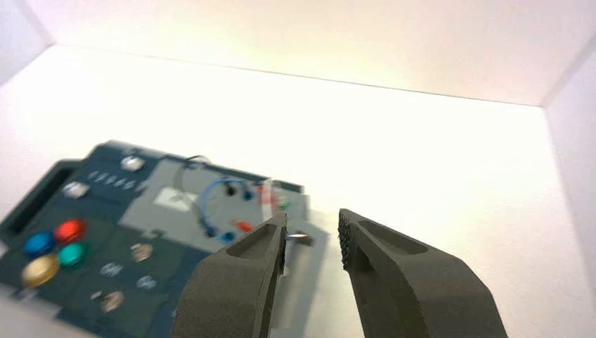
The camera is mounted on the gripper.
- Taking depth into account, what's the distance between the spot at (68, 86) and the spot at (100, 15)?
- 0.171 m.
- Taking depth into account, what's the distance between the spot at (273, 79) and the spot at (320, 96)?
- 0.114 m.
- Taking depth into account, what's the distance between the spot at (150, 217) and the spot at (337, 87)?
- 0.414 m.
